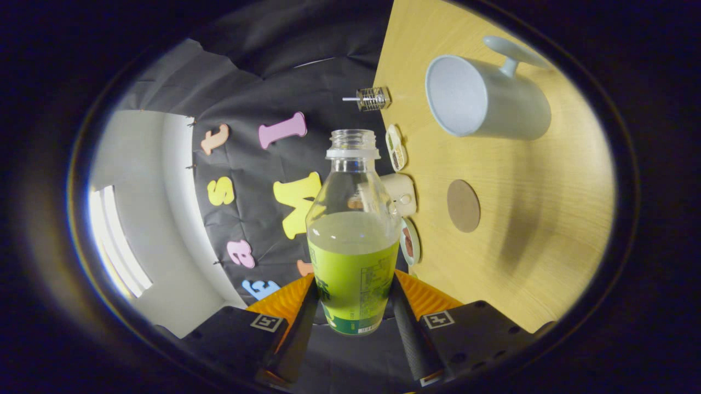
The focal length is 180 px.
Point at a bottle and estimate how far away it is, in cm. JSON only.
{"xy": [354, 219], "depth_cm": 9.1}
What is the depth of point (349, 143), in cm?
9.2
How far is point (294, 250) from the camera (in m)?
0.875
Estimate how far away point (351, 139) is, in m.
0.092
